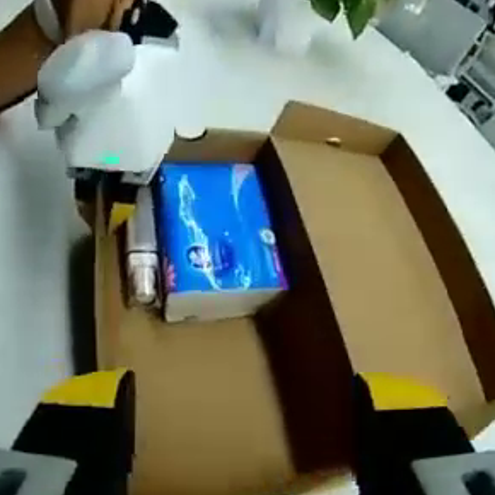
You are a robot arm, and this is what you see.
How wide is the blue tissue pack seen at (219, 243) from the gripper's point of view (centimetres)? Answer in JSON.
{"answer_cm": 9.5}
What's the straight distance from the blue tissue pack seen at (219, 243) over to the cardboard shoe box seen at (244, 405) (centimetres)? Answer in JSON.
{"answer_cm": 13.5}
Longest side of the blue tissue pack seen at (219, 243) — how long (centimetres)? Answer in JSON.
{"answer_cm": 14.1}
